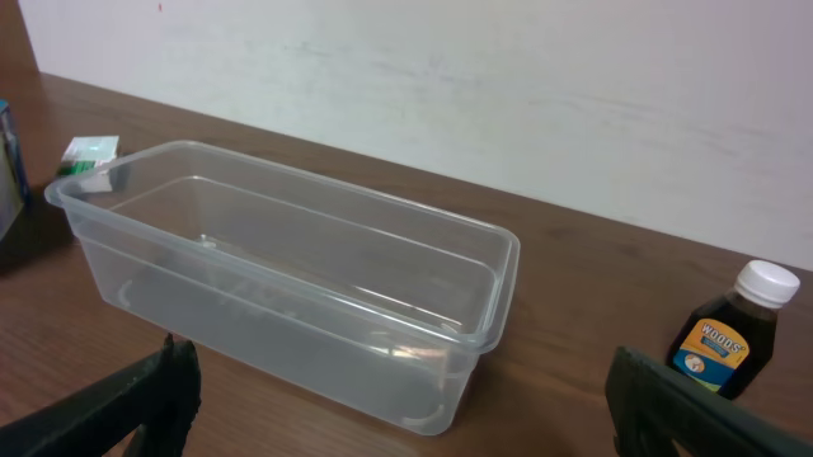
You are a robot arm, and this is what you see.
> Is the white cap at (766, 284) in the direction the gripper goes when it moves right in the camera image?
yes
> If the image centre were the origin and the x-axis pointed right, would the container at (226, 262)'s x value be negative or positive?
negative
